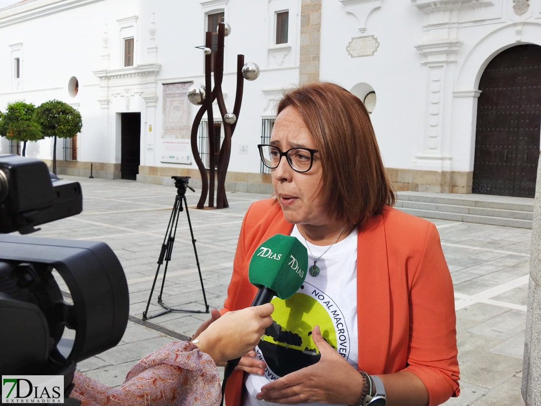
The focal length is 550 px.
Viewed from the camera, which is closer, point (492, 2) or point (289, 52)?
point (492, 2)

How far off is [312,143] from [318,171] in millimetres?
87

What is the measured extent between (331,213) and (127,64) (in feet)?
72.1

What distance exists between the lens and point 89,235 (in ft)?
29.0

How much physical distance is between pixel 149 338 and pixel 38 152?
81.7ft

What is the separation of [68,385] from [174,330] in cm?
359

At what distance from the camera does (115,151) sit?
2262 centimetres

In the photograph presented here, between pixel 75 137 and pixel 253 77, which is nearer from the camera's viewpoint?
pixel 253 77

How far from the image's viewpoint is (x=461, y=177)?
13.4 meters

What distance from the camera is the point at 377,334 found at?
158 centimetres

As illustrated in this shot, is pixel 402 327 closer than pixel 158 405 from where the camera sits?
No

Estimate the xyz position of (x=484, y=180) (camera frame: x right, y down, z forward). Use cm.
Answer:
(523, -56, 1352)

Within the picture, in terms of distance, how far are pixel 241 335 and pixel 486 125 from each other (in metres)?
13.4

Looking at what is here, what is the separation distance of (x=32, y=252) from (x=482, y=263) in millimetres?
7057

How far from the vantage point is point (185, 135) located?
19.5 m

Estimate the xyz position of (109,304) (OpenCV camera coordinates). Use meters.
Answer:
(-0.28, 0.18, 0.96)

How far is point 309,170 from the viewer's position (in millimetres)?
1662

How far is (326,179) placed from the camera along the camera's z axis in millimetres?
1672

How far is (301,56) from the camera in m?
16.4

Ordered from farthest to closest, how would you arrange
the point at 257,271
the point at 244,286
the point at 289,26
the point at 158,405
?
the point at 289,26 → the point at 244,286 → the point at 257,271 → the point at 158,405

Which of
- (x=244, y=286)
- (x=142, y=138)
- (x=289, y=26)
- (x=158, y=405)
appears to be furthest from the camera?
(x=142, y=138)

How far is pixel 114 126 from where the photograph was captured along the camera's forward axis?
73.9 feet

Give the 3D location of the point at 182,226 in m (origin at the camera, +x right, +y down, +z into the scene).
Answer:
(-1.62, 0.43, 10.17)
